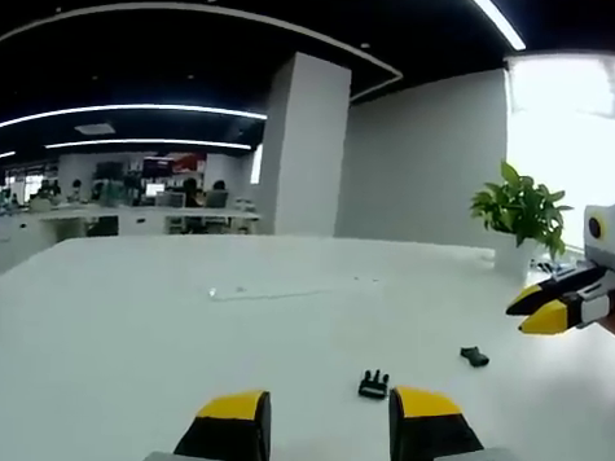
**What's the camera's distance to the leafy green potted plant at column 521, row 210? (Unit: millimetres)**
627 millimetres

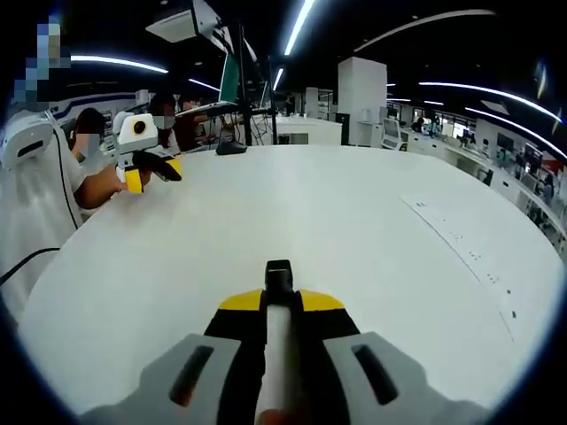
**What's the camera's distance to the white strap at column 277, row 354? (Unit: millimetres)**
86 millimetres

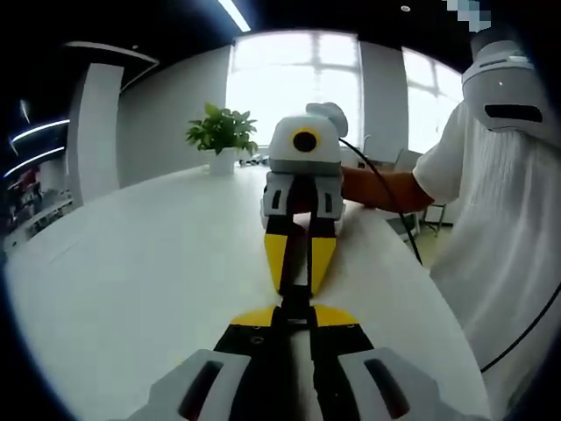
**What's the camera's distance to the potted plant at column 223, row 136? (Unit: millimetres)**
729 millimetres

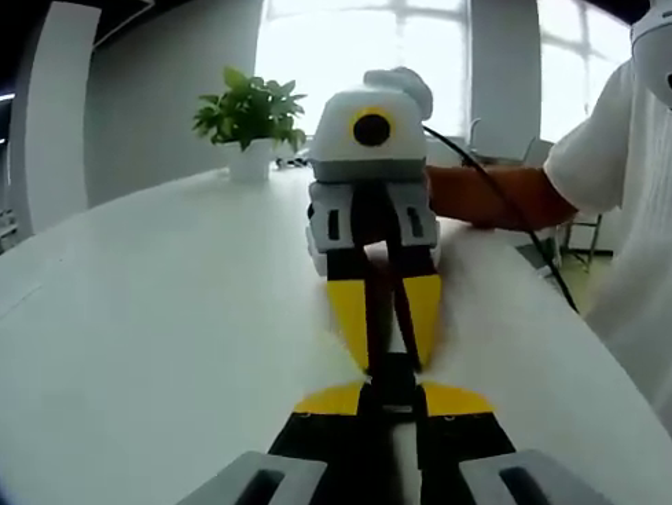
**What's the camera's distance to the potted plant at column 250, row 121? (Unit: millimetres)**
740 millimetres

